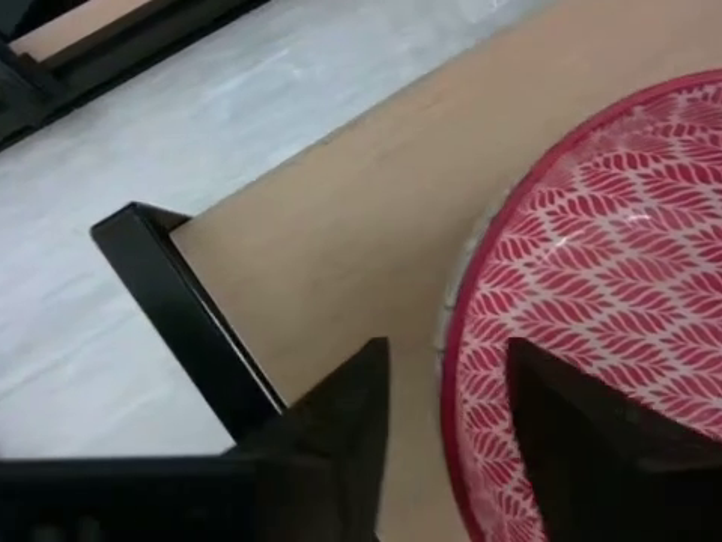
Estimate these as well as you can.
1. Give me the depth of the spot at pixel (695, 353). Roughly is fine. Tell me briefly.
That's 0.12 meters.
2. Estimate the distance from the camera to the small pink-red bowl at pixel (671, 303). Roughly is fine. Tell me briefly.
0.12 meters or so.
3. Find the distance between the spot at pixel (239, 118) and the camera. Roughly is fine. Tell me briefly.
The spot at pixel (239, 118) sits about 0.28 meters away.
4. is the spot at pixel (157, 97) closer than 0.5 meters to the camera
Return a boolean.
True
